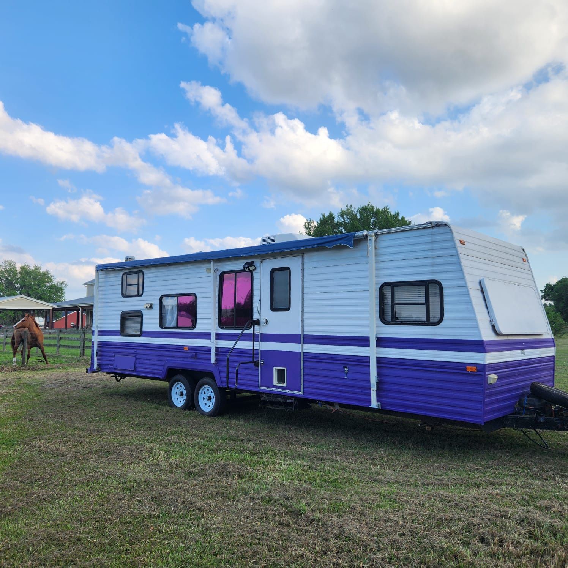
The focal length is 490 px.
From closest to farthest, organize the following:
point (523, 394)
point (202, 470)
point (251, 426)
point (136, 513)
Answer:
point (136, 513) → point (202, 470) → point (523, 394) → point (251, 426)

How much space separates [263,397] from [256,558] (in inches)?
178

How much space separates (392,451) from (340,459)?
0.83m

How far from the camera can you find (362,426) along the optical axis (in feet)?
26.0

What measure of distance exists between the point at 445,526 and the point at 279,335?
4280mm

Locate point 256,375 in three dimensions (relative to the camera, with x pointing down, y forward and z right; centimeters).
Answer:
(151, 812, -45)

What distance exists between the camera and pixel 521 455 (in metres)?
6.25

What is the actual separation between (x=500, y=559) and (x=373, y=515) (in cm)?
105

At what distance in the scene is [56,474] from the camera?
550cm

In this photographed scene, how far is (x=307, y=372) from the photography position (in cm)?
744

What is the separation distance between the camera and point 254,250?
8227 mm

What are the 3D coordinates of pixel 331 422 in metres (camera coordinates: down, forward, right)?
(2.34, 8.28, 0.80)

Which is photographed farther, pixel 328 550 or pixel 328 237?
pixel 328 237

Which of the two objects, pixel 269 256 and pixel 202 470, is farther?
pixel 269 256

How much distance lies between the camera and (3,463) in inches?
235

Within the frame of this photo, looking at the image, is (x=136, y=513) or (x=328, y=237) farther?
(x=328, y=237)

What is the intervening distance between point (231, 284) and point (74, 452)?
364 centimetres

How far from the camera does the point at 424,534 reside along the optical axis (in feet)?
12.7

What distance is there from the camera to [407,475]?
5.40 meters

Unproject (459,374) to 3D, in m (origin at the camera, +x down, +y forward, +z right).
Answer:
(1.09, 5.92, 2.12)

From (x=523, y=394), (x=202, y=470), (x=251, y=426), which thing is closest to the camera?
(x=202, y=470)

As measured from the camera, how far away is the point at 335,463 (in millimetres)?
5836

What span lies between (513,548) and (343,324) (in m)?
3.76
